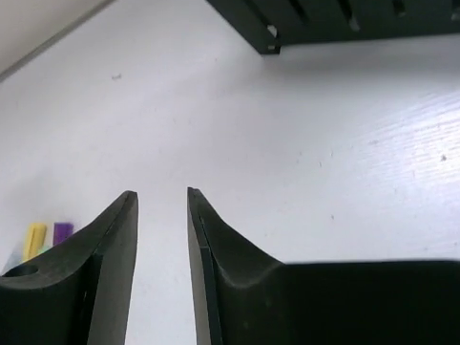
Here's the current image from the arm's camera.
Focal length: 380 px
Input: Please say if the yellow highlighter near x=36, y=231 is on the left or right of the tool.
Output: I'd say left.
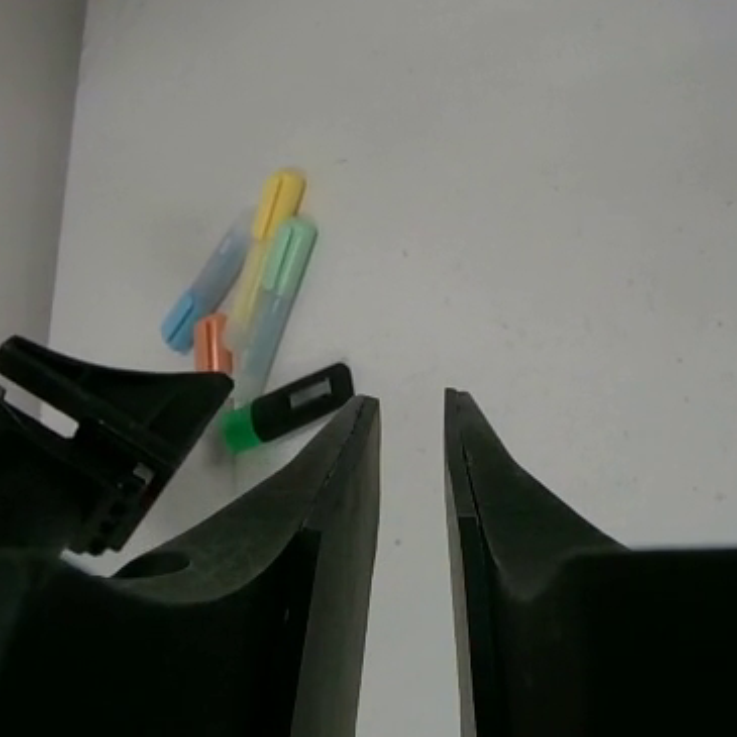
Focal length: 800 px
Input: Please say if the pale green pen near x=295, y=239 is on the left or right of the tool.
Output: I'd say left.
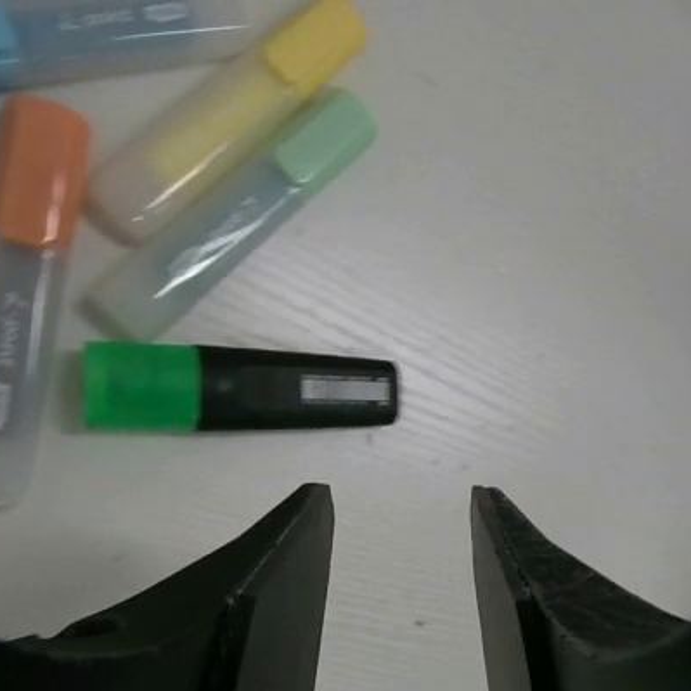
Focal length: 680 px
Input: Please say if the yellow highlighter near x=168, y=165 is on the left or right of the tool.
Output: I'd say left.
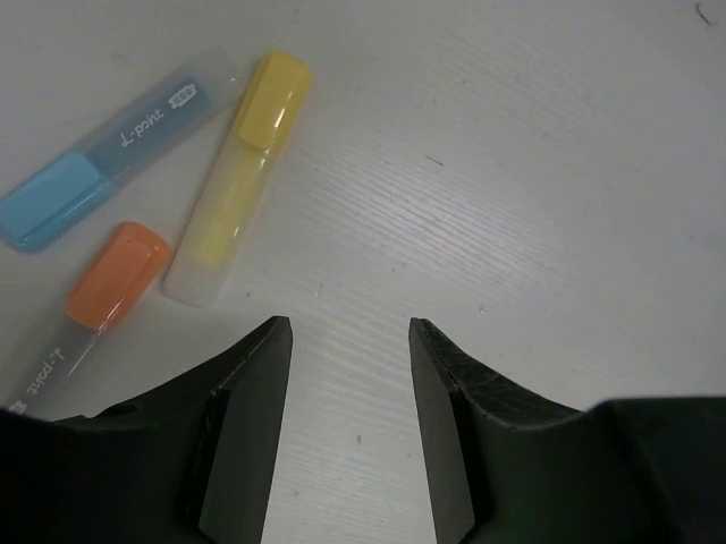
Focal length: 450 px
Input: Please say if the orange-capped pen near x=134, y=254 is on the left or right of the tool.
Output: I'd say left.
